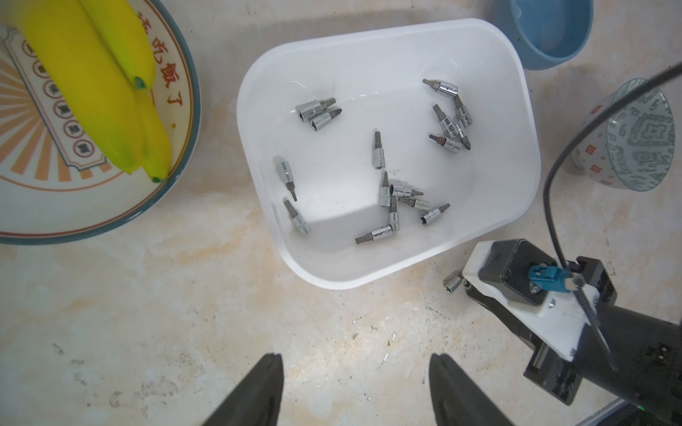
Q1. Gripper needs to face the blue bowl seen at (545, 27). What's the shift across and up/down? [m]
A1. 0.232m right, 0.152m up.

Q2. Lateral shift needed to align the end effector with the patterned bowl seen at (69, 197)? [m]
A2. 0.204m left.

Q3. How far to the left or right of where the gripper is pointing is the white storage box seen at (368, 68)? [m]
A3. 0.018m right.

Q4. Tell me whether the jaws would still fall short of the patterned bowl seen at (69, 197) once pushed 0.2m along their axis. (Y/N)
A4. N.

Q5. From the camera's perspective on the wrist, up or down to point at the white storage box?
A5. Up.

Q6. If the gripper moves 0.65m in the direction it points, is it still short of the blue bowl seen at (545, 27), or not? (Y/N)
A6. N.

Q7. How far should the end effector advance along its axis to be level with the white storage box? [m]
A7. 0.169m.

